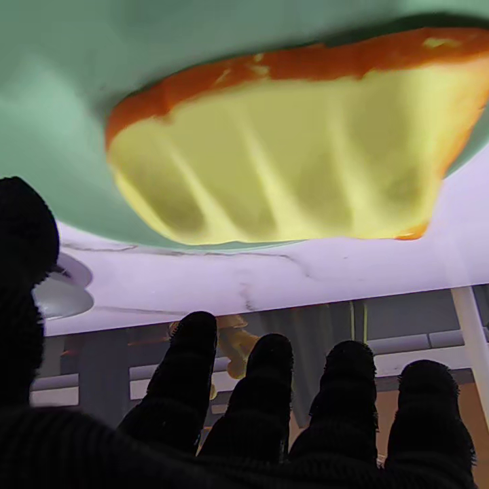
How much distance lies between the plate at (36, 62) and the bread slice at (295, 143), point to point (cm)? 8.3 centimeters.
